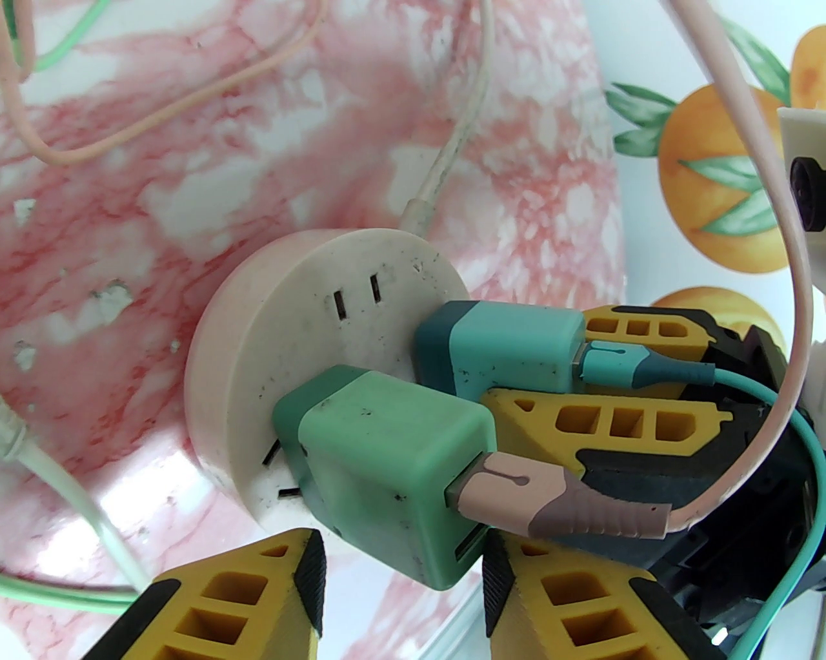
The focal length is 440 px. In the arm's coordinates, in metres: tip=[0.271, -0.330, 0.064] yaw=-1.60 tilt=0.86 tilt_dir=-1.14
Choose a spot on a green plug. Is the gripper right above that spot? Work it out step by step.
Green plug: pixel (381, 445)
Spot straight below the gripper: (377, 533)
Error right in the image ≈ -0.009 m
Error up in the image ≈ 0.028 m
Image right, in the arm's axes = (cos(yaw), sin(yaw)) = (cos(-1.60), sin(-1.60)) = (-0.029, -1.000)
Image up, in the arm's axes = (-sin(yaw), cos(yaw)) = (1.000, -0.029)
Move = error right × image right + error up × image up = -0.009 × (-0.029, -1.000) + 0.028 × (1.000, -0.029) = (0.028, 0.008) m
Goal = tip + move = (0.271, -0.330) + (0.028, 0.008) = (0.299, -0.322) m
Length of the move = √(0.028² + 0.008²) = 0.029 m
Lined up (within 0.02 m)? 0.029 ≥ 0.02, so no
